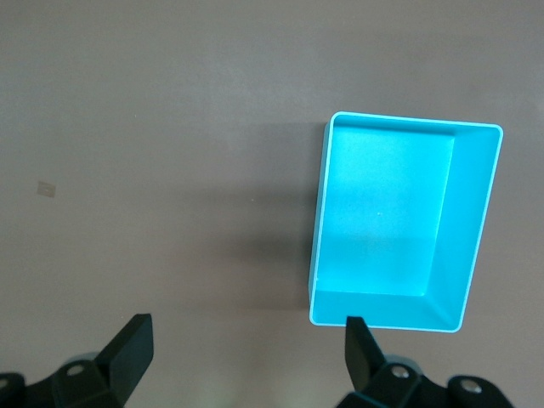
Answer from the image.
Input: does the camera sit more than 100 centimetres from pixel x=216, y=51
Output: No.
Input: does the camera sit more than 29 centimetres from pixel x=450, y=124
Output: Yes.
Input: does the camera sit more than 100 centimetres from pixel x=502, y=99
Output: No.
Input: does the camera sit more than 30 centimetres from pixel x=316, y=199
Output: Yes.
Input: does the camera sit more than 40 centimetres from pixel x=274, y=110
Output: Yes.
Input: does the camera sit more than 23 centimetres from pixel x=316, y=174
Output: Yes.
